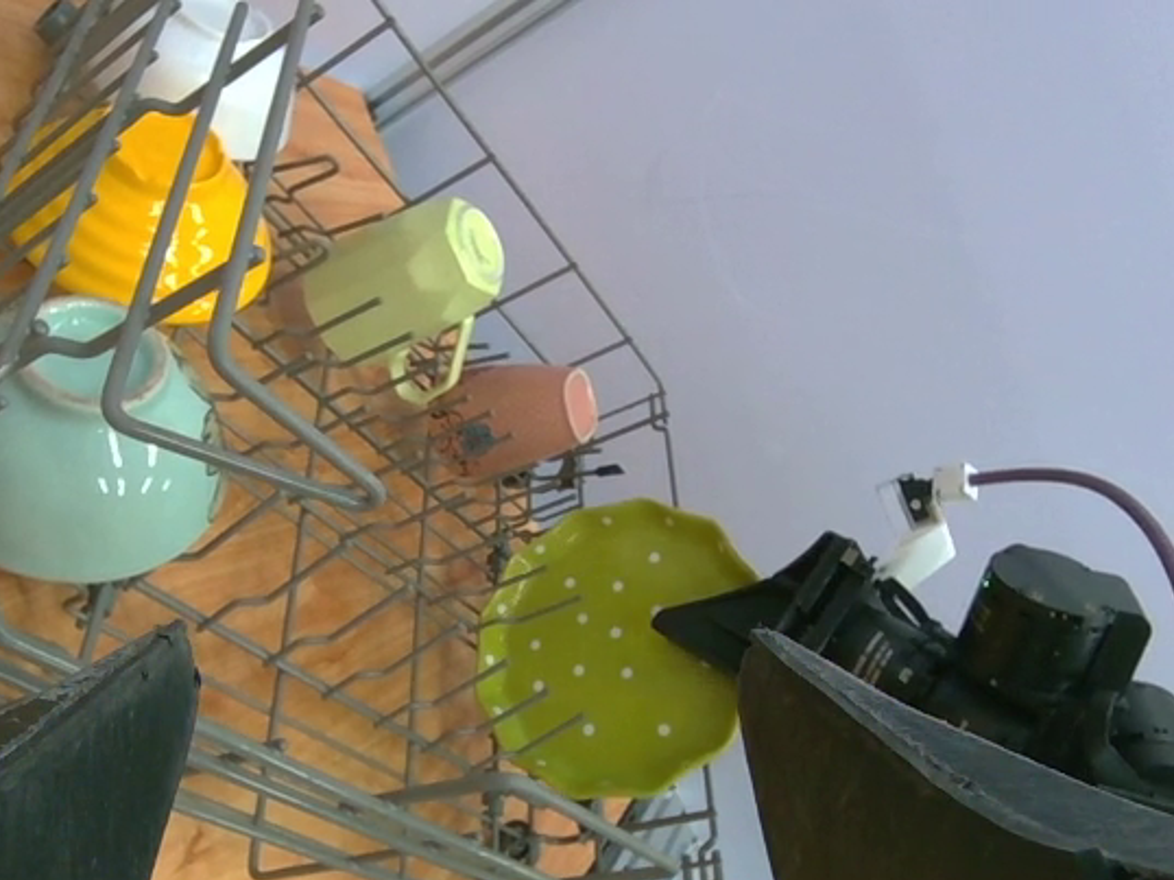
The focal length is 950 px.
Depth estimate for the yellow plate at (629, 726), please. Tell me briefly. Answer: Depth: 56.2 centimetres.
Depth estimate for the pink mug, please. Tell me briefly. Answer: Depth: 65.3 centimetres.
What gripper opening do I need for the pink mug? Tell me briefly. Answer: The pink mug: about 7.2 centimetres.
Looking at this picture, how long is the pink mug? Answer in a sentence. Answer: It measures roughly 12.0 centimetres.
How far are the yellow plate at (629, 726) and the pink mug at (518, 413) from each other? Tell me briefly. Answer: ~22.6 centimetres
